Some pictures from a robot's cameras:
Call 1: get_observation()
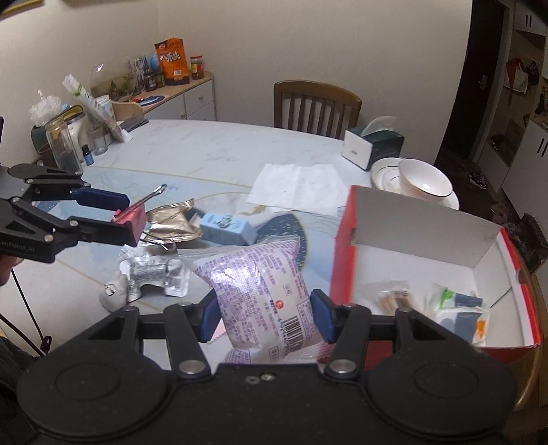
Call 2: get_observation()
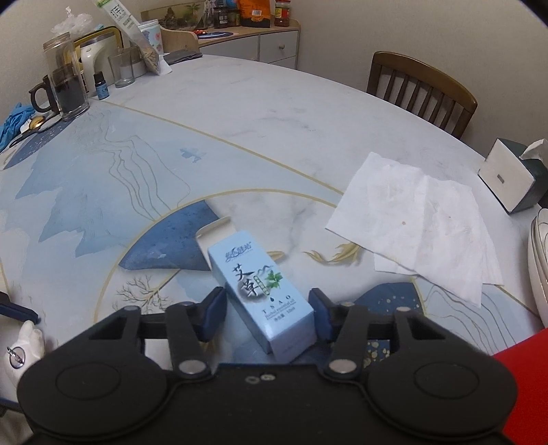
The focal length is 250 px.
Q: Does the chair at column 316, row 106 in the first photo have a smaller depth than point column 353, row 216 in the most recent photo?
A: No.
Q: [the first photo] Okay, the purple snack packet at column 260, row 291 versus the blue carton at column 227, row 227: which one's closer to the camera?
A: The purple snack packet.
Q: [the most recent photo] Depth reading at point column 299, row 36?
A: 89.9 centimetres.
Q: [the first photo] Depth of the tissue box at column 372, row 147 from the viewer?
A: 51.3 centimetres.
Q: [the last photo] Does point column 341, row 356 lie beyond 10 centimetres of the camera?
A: No.
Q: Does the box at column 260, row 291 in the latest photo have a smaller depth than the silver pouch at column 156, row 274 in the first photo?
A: Yes.
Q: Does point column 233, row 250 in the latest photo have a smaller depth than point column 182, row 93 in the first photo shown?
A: Yes.
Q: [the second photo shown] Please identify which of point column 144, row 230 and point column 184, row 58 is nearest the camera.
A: Point column 144, row 230.
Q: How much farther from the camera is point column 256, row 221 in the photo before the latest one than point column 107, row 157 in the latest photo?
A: 17.0 centimetres.
